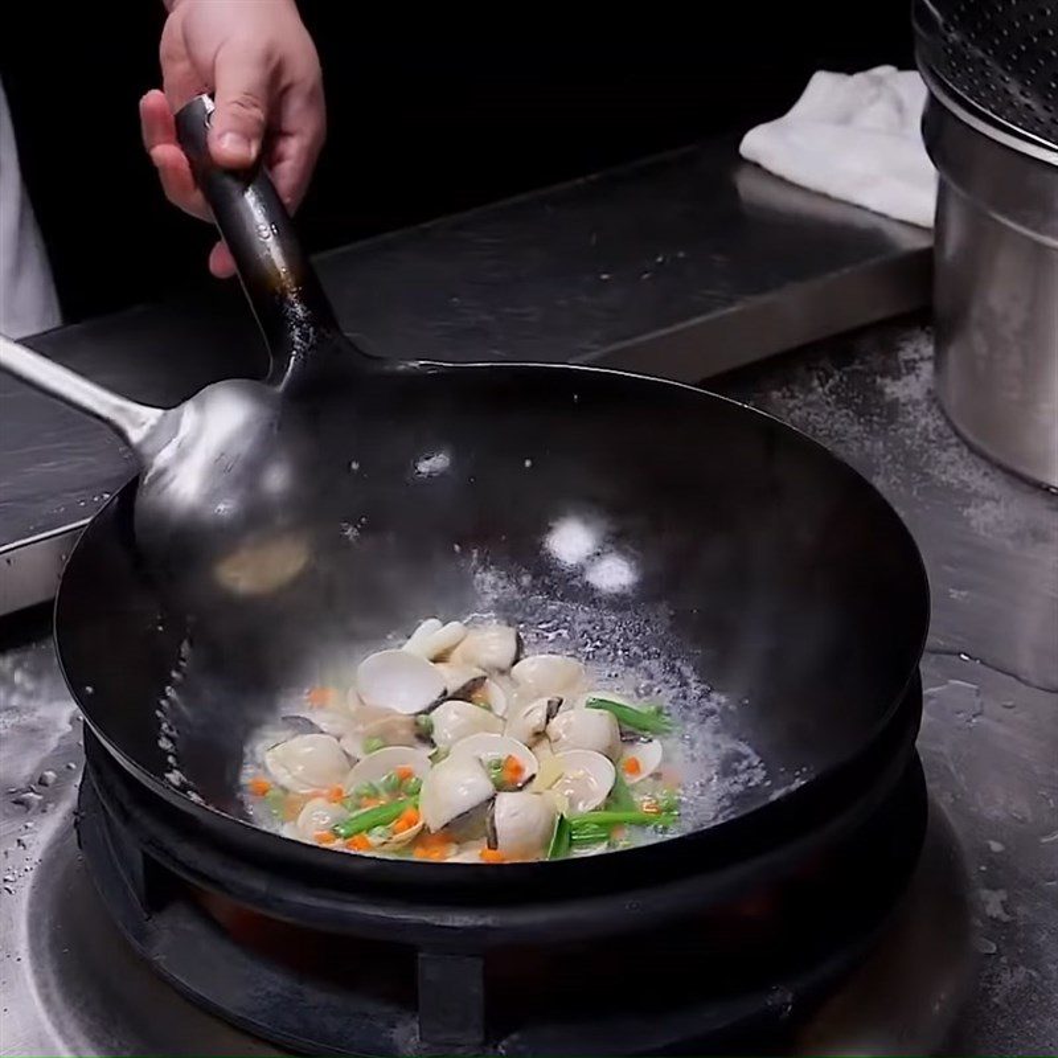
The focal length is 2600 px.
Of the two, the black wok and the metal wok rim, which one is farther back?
The black wok.
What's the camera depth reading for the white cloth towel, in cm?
153 cm.
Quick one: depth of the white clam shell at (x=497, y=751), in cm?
110 cm.
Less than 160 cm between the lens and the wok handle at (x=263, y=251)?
Yes.
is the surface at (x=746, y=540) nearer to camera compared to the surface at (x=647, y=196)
Yes.
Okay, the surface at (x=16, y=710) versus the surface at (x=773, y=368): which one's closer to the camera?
The surface at (x=16, y=710).
